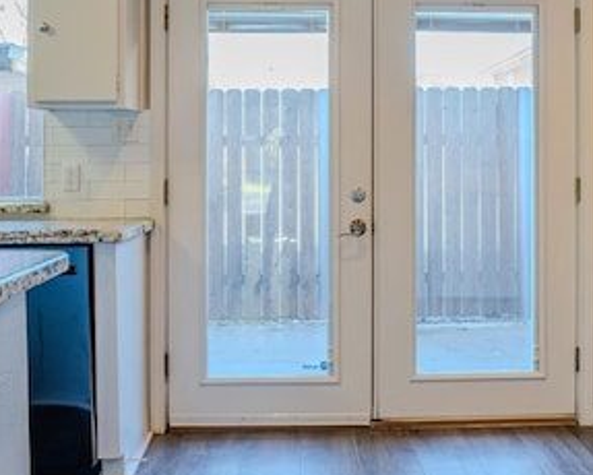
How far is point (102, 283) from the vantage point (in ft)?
8.36

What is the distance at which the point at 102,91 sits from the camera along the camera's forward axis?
2.65 meters

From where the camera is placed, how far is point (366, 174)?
9.91 feet

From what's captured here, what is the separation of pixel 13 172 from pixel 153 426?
4.02ft

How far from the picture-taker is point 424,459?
2.80 meters

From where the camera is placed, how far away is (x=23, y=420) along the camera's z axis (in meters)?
1.72

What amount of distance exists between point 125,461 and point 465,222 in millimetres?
1644

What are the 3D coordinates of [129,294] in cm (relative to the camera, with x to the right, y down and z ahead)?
(-63, 21, 277)

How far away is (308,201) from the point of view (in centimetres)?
307

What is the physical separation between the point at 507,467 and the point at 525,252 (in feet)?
2.93

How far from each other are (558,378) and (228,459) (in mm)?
1439

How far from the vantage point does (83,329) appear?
2545mm

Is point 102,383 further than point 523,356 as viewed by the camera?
No

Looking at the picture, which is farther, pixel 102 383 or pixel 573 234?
pixel 573 234

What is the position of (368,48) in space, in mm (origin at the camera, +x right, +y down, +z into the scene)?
(307, -803, 2961)

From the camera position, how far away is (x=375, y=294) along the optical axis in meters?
3.08

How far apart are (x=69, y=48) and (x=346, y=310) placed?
1531 mm

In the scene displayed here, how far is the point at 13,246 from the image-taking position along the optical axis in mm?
2452

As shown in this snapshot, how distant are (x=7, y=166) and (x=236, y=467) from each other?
1.57m

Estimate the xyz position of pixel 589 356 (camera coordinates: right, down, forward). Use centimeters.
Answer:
(125, 50, 312)
